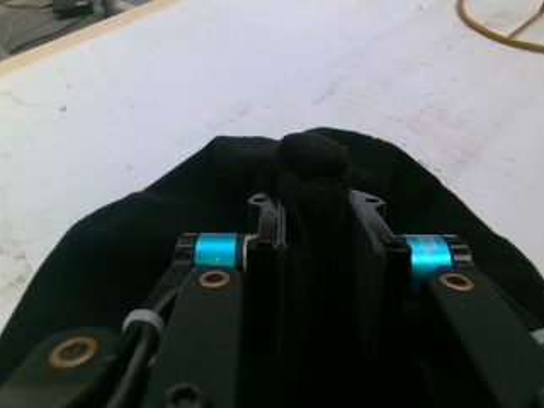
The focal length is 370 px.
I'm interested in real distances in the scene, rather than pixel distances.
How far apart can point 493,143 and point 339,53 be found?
0.523ft

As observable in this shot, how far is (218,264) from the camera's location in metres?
0.08

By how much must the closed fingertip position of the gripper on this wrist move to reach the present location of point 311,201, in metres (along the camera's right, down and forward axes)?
(0.000, -0.008, -0.005)

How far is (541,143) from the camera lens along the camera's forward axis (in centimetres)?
25.5

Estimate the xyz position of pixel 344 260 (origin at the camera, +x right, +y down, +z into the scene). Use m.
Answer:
(0.019, 0.015, 0.099)

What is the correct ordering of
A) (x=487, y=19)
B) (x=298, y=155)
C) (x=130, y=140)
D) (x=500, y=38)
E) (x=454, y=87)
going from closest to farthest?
(x=298, y=155) → (x=130, y=140) → (x=454, y=87) → (x=500, y=38) → (x=487, y=19)

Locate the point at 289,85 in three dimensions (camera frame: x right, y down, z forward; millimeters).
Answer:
(15, -100, 312)

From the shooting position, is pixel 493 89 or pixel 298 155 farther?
pixel 493 89

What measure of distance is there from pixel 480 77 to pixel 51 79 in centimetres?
37.8

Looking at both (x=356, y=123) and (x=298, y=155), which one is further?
(x=356, y=123)

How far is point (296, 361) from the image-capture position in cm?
8.8

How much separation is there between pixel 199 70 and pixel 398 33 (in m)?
0.20

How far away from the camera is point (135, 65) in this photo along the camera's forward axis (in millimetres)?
343

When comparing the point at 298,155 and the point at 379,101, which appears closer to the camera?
the point at 298,155

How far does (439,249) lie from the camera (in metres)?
0.08

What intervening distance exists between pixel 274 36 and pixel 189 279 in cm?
34.8

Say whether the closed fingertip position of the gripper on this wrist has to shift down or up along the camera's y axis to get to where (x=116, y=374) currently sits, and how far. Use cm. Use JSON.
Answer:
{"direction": "down", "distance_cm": 1.8}

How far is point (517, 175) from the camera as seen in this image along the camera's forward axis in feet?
0.78

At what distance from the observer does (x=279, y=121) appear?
283 millimetres

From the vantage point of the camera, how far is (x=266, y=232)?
8.4cm

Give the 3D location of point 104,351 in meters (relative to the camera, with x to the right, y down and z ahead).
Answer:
(-0.025, 0.022, 0.055)

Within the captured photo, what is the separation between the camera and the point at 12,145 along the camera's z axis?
0.916 ft

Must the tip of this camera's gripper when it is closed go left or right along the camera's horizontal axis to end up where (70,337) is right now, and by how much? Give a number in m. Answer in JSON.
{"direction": "left", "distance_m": 0.043}

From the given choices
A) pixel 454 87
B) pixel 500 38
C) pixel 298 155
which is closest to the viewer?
pixel 298 155

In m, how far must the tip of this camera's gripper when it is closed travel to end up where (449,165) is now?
0.17

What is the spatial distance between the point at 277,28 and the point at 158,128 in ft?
0.59

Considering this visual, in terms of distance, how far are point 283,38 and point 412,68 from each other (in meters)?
0.13
